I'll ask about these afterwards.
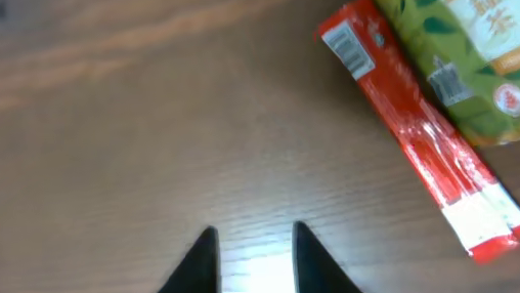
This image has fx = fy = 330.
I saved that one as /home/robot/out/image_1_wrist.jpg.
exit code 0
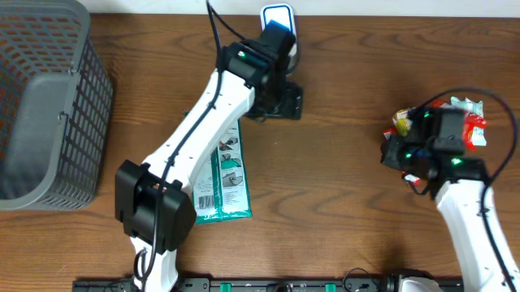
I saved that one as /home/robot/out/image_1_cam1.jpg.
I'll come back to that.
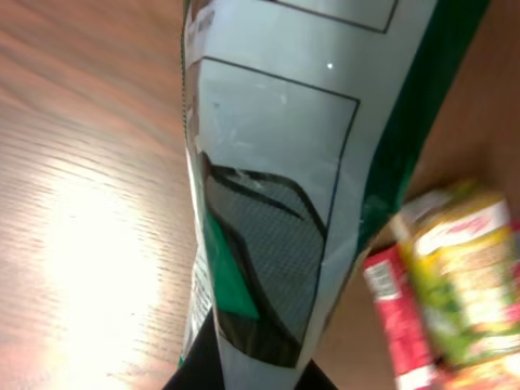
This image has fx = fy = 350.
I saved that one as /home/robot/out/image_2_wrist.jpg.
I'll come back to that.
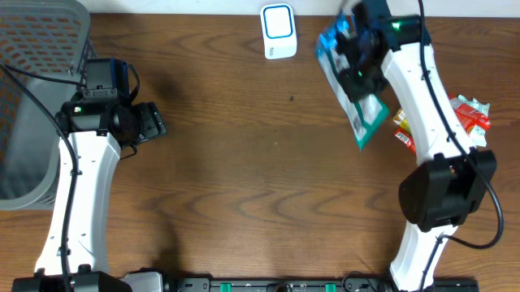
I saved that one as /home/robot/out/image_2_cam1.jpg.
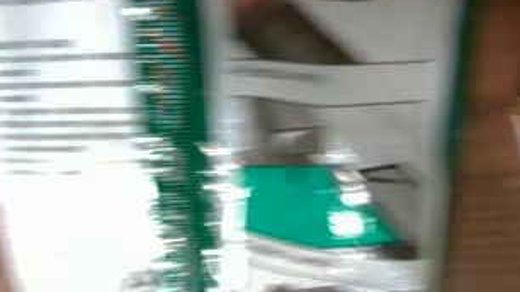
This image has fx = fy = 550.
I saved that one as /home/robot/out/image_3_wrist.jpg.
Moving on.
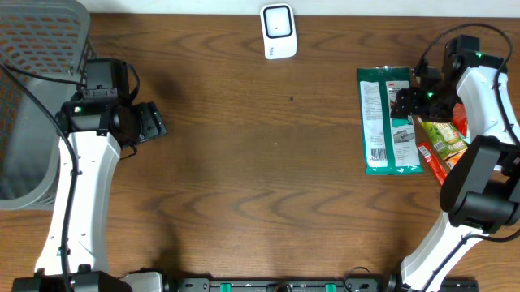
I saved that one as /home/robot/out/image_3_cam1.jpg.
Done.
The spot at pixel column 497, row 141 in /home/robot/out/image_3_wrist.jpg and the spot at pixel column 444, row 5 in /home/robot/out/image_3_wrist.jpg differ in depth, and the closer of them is the spot at pixel column 444, row 5 in /home/robot/out/image_3_wrist.jpg.
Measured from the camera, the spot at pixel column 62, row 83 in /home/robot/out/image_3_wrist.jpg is 13.6 cm away.
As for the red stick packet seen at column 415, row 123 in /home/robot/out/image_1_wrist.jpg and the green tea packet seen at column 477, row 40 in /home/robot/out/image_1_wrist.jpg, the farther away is the red stick packet.
